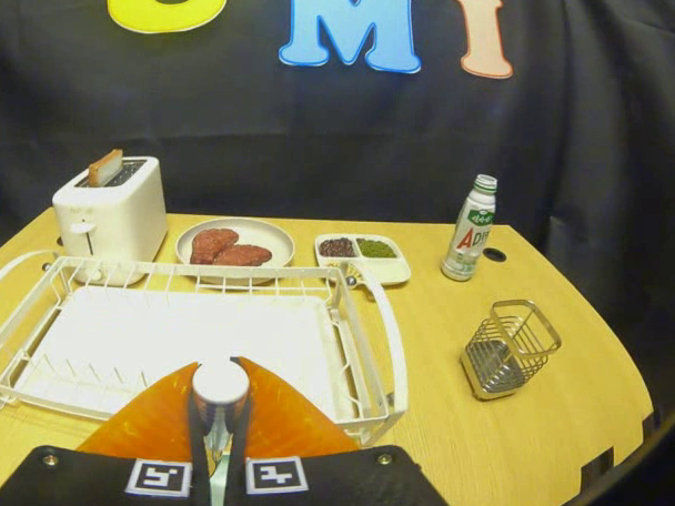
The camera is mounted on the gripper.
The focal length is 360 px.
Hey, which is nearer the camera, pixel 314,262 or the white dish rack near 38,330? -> white dish rack near 38,330
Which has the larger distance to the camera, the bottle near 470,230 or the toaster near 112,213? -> bottle
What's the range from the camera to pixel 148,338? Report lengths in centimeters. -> 38.2
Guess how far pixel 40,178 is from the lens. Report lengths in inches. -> 24.5
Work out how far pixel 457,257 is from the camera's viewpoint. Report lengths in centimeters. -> 60.1
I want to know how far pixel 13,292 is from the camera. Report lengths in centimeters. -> 37.3
